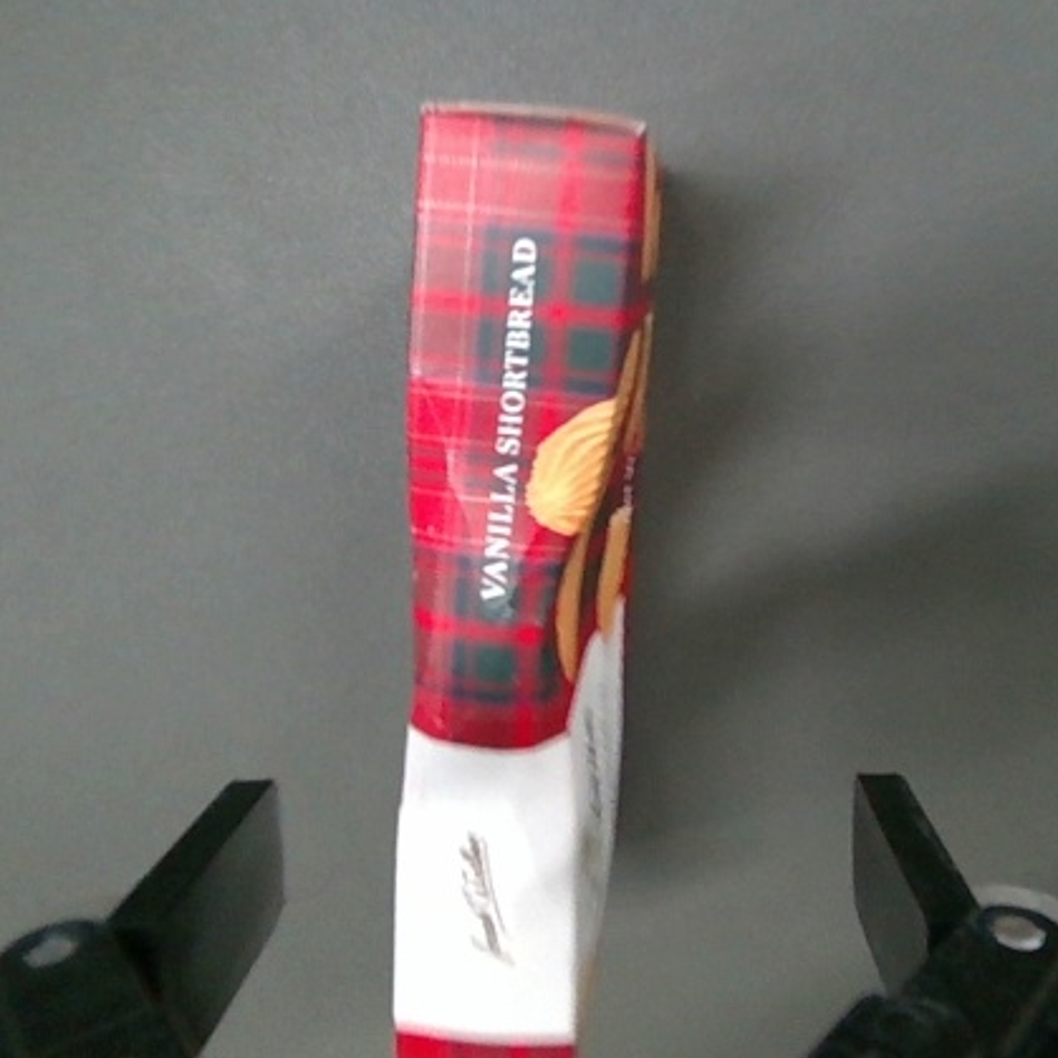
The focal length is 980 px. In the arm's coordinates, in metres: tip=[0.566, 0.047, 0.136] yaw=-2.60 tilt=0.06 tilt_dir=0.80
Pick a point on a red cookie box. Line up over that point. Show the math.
Red cookie box: pixel (529, 609)
Spot straight below the gripper: (579, 706)
Offset right in the picture: about -0.008 m
Offset up in the picture: about 0.024 m
Picture right, in the arm's axes = (cos(yaw), sin(yaw)) = (cos(-2.60), sin(-2.60)) = (-0.857, -0.516)
Picture up, in the arm's axes = (-sin(yaw), cos(yaw)) = (0.516, -0.857)
Move = offset right * picture right + offset up * picture up = -0.008 * (-0.857, -0.516) + 0.024 * (0.516, -0.857) = (0.019, -0.016) m
New position = tip + move = (0.566, 0.047) + (0.019, -0.016) = (0.585, 0.031) m
Length of the move = sqrt(0.019^2 + (-0.016)^2) = 0.025 m
Already lined up (within 0.02 m)? 0.025 >= 0.02, so no
